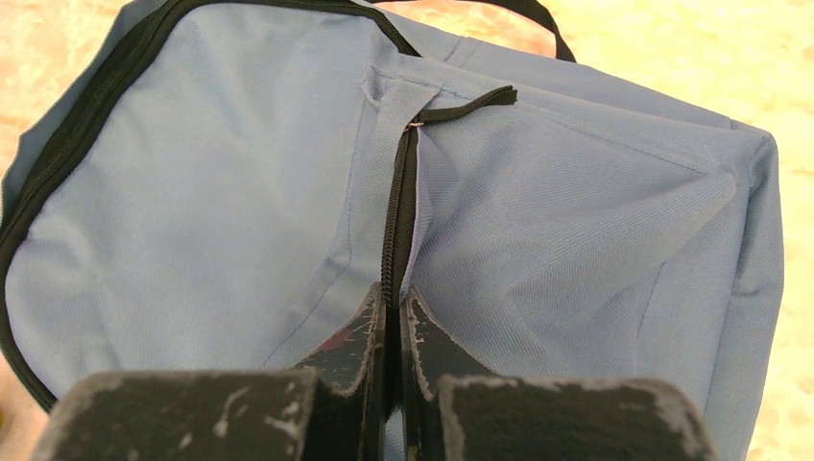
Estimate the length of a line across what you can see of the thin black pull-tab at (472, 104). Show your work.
Actual size ≈ 5.7 cm
Endpoints: (415, 120), (516, 93)
Apparent size = √((516 − 415)² + (120 − 93)²) = 105 px
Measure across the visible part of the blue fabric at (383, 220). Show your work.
Actual size ≈ 42.8 cm
Endpoints: (58, 190), (781, 258)
Apparent size = √((781 − 58)² + (258 − 190)²) = 726 px
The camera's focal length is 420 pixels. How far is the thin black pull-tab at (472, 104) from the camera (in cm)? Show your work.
Depth = focal length × actual size ÷ apparent size = 420 × 5.7 ÷ 105 = 22.8 cm
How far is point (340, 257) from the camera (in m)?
0.241
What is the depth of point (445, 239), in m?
0.214
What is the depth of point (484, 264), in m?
0.208
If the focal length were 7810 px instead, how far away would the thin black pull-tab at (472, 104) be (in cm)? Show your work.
Depth = focal length × actual size ÷ apparent size = 7810 × 5.7 ÷ 105 = 424.0 cm
